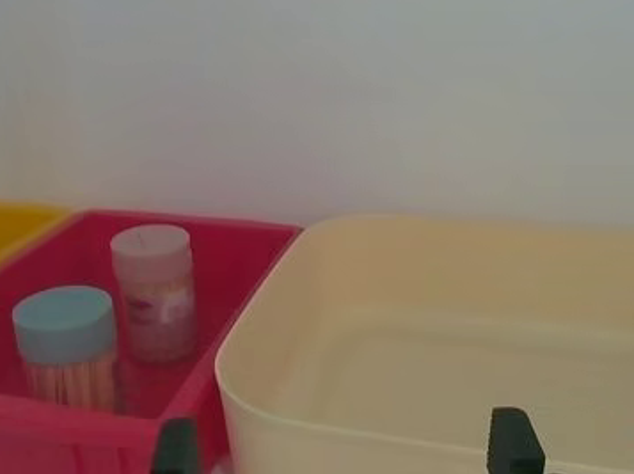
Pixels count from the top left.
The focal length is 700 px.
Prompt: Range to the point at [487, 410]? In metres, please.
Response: approx. 0.404 metres

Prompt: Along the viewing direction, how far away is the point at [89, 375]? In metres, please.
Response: approx. 0.351 metres

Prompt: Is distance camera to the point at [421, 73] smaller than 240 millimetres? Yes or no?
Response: no

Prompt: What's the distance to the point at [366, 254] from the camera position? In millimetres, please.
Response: approx. 494 millimetres

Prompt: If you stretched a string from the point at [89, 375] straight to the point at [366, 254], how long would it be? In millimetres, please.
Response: approx. 215 millimetres

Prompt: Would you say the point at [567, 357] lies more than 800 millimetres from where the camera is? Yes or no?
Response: no

